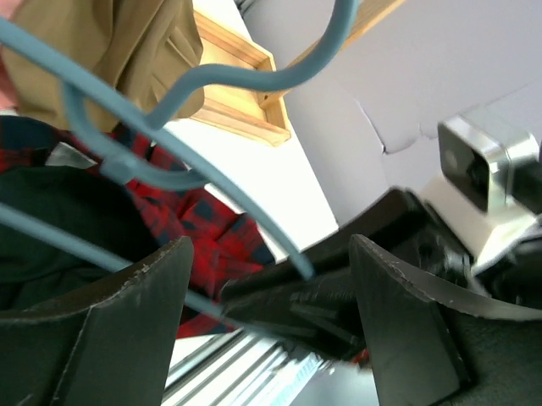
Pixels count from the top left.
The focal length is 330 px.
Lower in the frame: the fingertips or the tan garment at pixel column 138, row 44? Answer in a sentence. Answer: In the frame, the fingertips appear lower than the tan garment at pixel column 138, row 44.
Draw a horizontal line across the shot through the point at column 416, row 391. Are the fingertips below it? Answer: No.
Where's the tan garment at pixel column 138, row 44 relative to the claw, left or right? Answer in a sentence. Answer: Compared with the jaws, the tan garment at pixel column 138, row 44 is off to the left.
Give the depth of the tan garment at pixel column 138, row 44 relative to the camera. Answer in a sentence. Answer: The distance between the camera and the tan garment at pixel column 138, row 44 comes out to 14.3 in.
